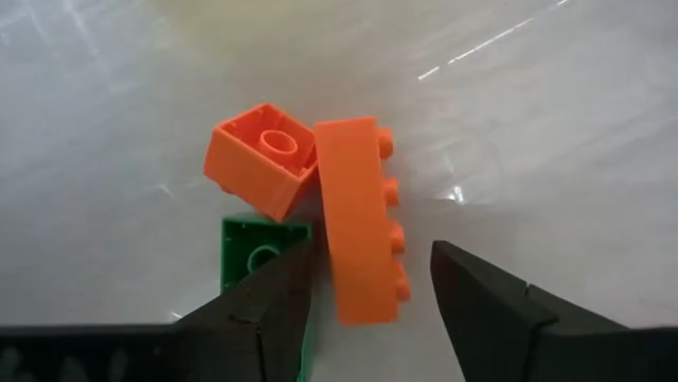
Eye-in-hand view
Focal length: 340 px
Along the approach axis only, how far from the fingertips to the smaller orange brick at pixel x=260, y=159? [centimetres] About 0.6 centimetres
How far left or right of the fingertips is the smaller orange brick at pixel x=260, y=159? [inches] Left by 1.4 inches
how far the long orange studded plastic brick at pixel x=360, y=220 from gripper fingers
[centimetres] About 1.2 centimetres
